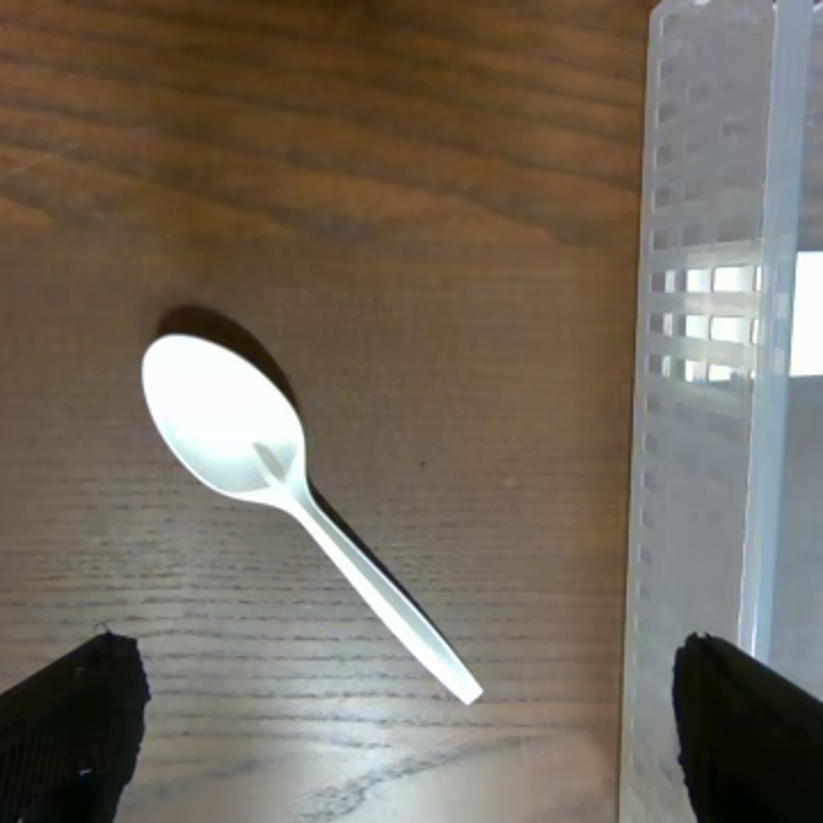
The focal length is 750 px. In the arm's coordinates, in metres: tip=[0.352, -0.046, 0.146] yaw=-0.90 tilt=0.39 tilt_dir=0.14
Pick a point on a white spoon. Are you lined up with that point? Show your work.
White spoon: at (264, 467)
Spot straight below the gripper: (304, 460)
Offset right in the picture ≈ -0.013 m
Offset up in the picture ≈ -0.002 m
Picture right, in the arm's axes = (cos(yaw), sin(yaw)) = (cos(-0.90), sin(-0.90)) = (0.622, -0.783)
Picture up, in the arm's axes = (-sin(yaw), cos(yaw)) = (0.783, 0.622)
Move = offset right × picture right + offset up × picture up = -0.013 × (0.622, -0.783) + (-0.002) × (0.783, 0.622) = (-0.010, 0.009) m
Goal = tip + move = (0.352, -0.046) + (-0.010, 0.009) = (0.342, -0.037) m
Distance to move = √((-0.010)² + 0.009²) = 0.013 m
Lined up (within 0.02 m)? 0.013 < 0.02, so yes
